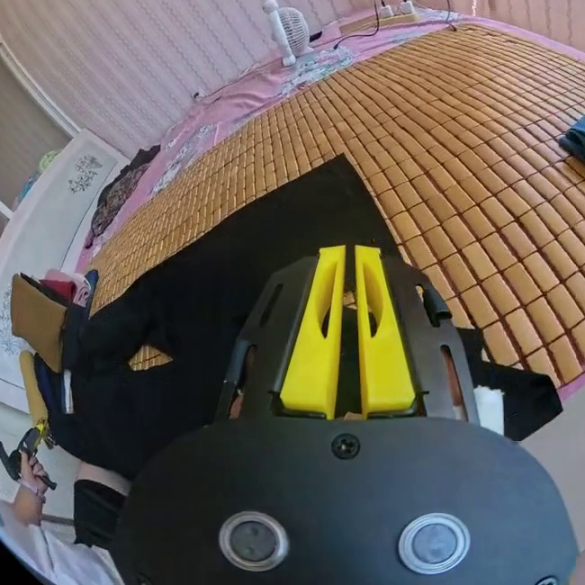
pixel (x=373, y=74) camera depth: 18.1 in
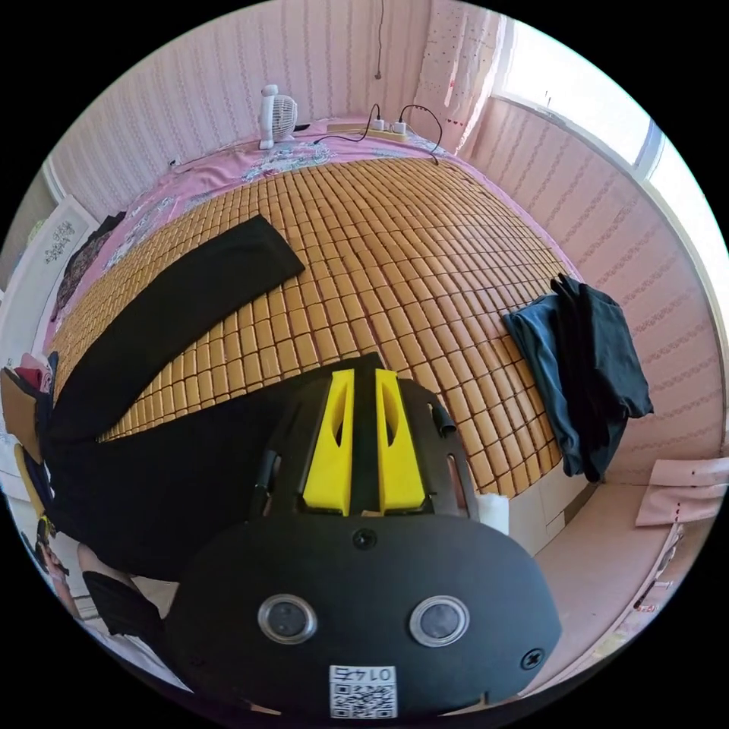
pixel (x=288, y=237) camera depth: 13.2 in
